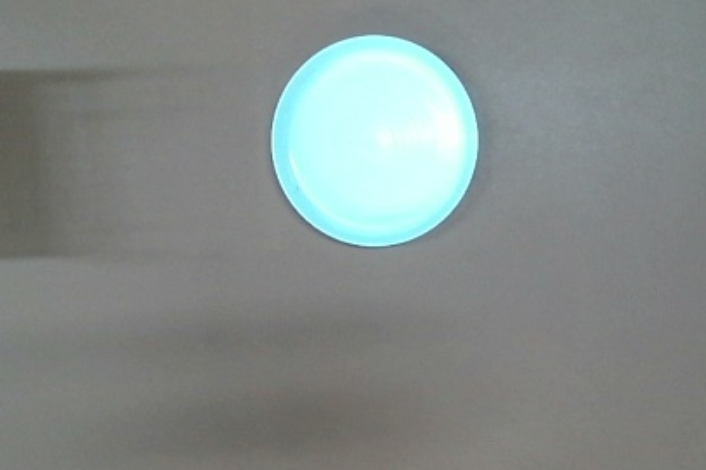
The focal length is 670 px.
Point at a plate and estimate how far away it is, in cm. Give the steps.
Pixel: (375, 120)
Endpoints: (301, 68), (447, 214)
Size in pixels = sqrt((447 - 301)^2 + (214 - 68)^2) = 206 px
Real size: about 18.5 cm
Depth = focal length * real size / size in pixels = 670 * 18.5 / 206 = 60.2 cm
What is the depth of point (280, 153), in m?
0.610
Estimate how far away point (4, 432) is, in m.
0.671
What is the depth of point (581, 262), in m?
0.625
